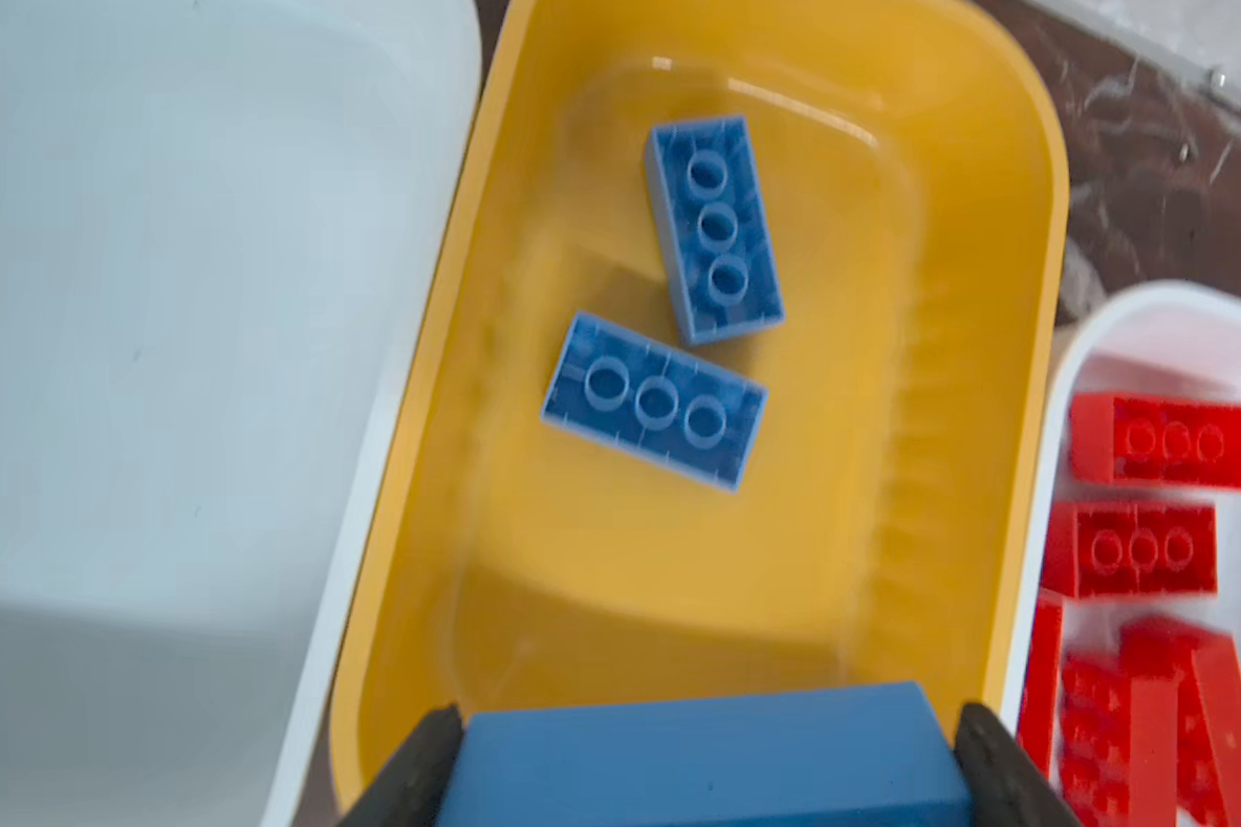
Q: To tow the red lego at pixel (1135, 438) over to the blue brick at pixel (702, 180), which way should the robot drag it, left or right?
[A] right
[B] left
A: B
Q: Compared with the right side of the image, does the left side show more or less of the red lego at pixel (1135, 438)?
[A] less
[B] more
A: A
Q: If a scanner read this picture from top to bottom, which of the red lego at pixel (1135, 438) or the blue brick at pixel (702, 180) would get scanned last?
[A] the red lego
[B] the blue brick
A: A
